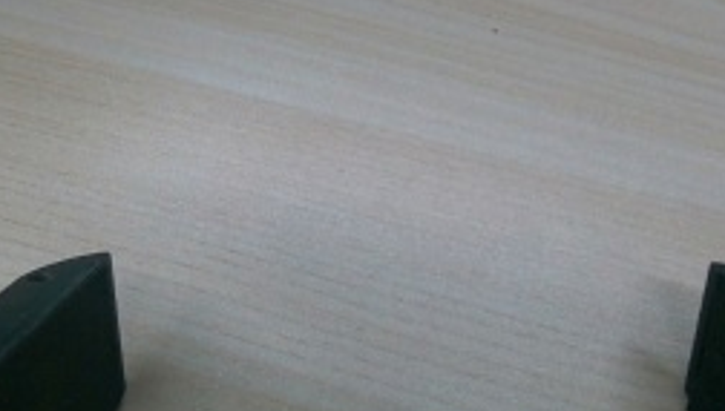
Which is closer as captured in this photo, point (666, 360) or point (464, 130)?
point (666, 360)

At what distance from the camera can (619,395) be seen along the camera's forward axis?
0.449ft

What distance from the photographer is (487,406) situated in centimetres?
13.4

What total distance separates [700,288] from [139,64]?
6.38 inches

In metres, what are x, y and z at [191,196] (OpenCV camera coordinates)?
(-0.044, -0.002, 0.160)

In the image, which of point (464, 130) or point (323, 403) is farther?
point (464, 130)

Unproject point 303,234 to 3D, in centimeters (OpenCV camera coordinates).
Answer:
(-1.5, 0.7, 15.5)

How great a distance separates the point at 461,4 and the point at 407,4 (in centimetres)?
1.7

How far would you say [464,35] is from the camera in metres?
0.195

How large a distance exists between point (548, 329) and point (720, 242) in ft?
0.174

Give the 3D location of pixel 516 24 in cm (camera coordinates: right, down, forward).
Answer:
(4.8, -5.6, 19.9)

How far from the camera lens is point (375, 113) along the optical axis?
177mm

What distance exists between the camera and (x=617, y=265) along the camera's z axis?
15.4cm

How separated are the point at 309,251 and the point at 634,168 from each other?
9.0 cm

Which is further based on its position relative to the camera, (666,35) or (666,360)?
(666,35)

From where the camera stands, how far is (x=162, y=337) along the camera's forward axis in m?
0.140

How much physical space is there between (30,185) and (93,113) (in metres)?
0.027

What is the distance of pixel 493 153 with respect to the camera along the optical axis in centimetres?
17.1

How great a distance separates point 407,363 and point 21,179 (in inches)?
4.32

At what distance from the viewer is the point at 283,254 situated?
0.152m

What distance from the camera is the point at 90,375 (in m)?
0.086
